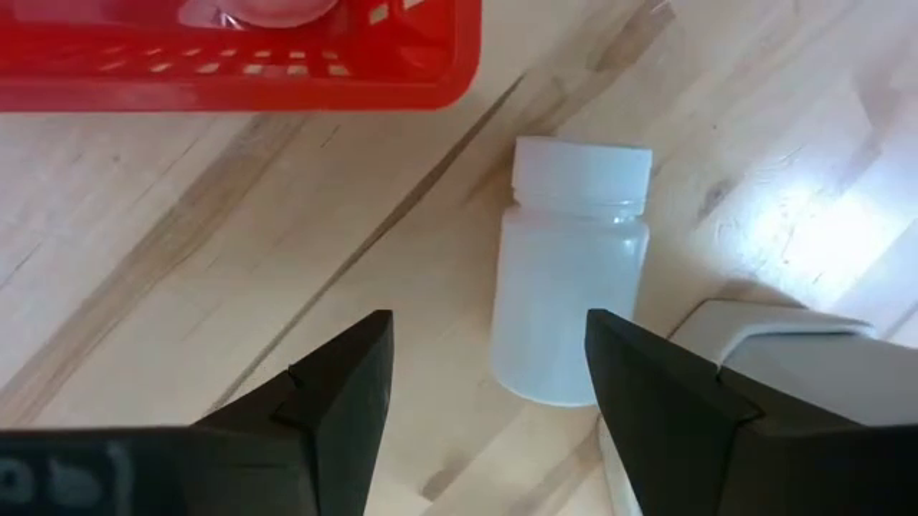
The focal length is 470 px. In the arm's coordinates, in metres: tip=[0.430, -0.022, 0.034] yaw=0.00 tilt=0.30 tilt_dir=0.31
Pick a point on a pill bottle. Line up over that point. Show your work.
Pill bottle: pixel (568, 265)
Going straight down, the gripper lands at: (451, 279)
Error right in the image ≈ 0.020 m
Error up in the image ≈ 0.013 m
Image right, in the arm's axes = (cos(yaw), sin(yaw)) = (cos(0.00), sin(0.00)) = (1.000, 0.000)
Image up, in the arm's axes = (-sin(yaw), cos(yaw)) = (0.000, 1.000)
Move = error right * image right + error up * image up = 0.020 * (1.000, 0.000) + 0.013 * (0.000, 1.000) = (0.020, 0.013) m
Goal = tip + move = (0.430, -0.022) + (0.020, 0.013) = (0.450, -0.009) m
Distance to move = sqrt(0.020^2 + 0.013^2) = 0.024 m
Already lined up (within 0.02 m)? 0.024 >= 0.02, so no
